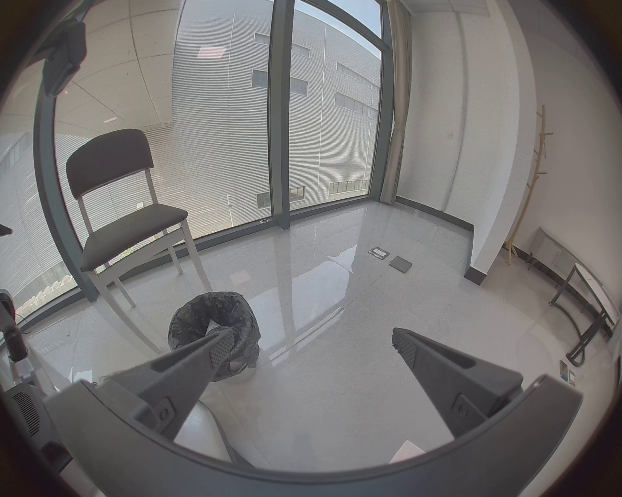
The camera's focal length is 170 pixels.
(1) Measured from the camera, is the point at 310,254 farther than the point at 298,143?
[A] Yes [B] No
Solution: [B]
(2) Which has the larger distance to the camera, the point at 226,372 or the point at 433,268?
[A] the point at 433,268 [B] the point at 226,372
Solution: [A]
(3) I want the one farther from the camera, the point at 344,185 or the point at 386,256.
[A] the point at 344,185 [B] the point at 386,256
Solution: [A]
